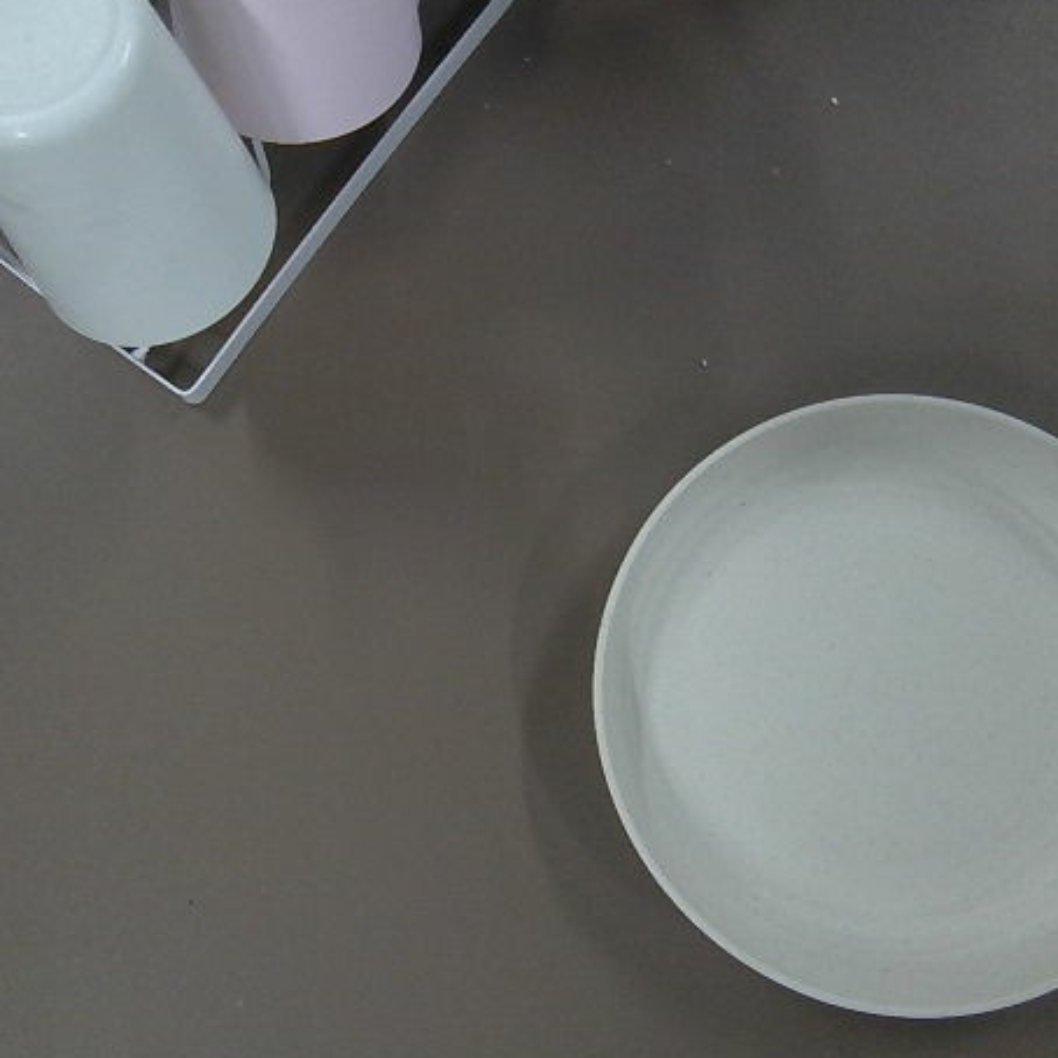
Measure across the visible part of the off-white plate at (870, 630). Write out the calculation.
Actual size ≈ 19.9 cm
Opposite edges: (865, 397), (865, 1010)
Size in the image = 1010 - 397 = 613 px
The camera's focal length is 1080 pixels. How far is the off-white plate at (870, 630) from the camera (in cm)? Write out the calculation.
Distance = focal length × actual size / size in the image = 1080 × 19.9 / 613 = 35.1 cm
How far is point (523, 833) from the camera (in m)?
0.381
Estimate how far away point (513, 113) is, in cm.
41.3
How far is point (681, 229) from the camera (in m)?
0.402
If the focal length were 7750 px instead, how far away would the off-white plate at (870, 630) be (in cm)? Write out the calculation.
Distance = focal length × actual size / size in the image = 7750 × 19.9 / 613 = 251.6 cm
